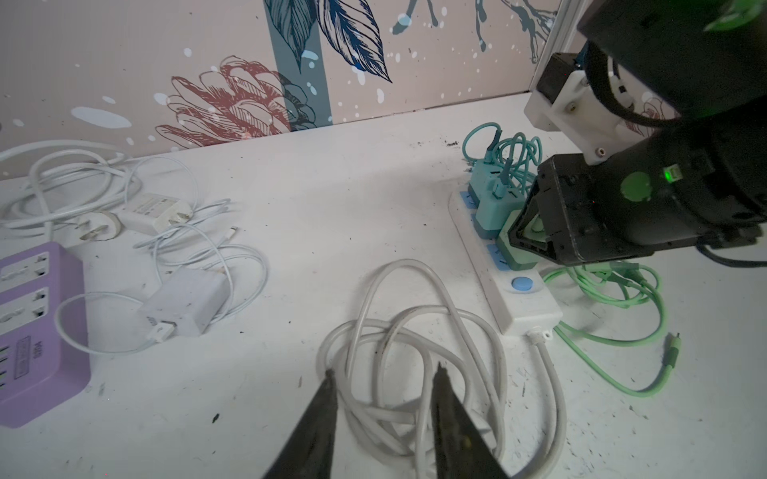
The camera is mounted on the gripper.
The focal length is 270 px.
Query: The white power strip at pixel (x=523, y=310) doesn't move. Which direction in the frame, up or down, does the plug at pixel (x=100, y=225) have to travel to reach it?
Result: down
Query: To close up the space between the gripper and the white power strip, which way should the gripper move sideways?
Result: right
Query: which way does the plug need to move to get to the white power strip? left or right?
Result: right
